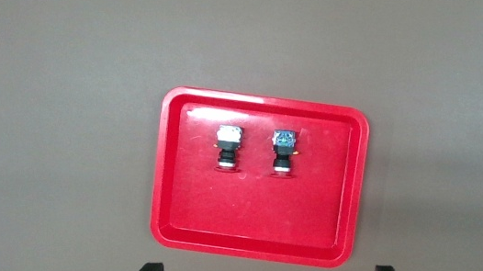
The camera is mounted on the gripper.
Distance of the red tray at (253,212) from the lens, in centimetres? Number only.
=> 61
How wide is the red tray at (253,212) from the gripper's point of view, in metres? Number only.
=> 0.34
